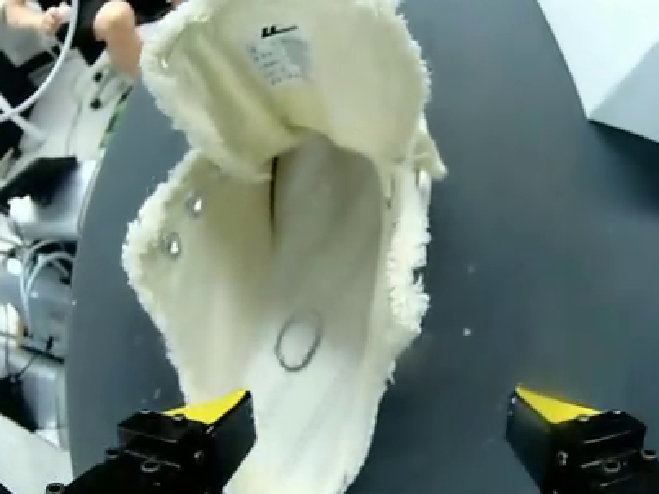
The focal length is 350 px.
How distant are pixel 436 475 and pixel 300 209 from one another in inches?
6.84

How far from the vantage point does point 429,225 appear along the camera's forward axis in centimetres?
19.7

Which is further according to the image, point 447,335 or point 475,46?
point 475,46

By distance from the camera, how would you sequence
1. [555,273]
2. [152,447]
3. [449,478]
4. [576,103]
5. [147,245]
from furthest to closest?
[576,103], [555,273], [449,478], [147,245], [152,447]

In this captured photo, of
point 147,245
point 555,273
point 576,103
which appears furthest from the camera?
point 576,103

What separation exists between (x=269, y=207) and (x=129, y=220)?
0.11 metres

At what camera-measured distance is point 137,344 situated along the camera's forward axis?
0.19 meters

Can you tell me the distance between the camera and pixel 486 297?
0.18 m

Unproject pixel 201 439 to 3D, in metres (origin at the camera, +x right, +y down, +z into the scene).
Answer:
(-0.036, 0.049, 0.076)

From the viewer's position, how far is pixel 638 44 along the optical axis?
0.13 metres

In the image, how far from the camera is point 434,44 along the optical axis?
0.24m

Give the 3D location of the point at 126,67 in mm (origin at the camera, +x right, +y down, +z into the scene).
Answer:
(-732, -628, 938)

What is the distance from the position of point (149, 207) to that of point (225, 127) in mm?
40

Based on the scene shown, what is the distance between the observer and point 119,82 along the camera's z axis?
1.26 m

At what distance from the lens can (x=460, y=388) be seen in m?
0.17

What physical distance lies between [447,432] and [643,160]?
277 millimetres

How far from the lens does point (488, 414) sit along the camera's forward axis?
6.47 inches

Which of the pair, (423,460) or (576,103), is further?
(576,103)

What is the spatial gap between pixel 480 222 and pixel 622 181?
141 mm

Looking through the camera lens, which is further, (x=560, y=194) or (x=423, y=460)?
(x=560, y=194)

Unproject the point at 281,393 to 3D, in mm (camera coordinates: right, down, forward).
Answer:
(-28, 77, 172)

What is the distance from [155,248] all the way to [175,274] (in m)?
0.01

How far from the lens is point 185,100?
0.10 metres
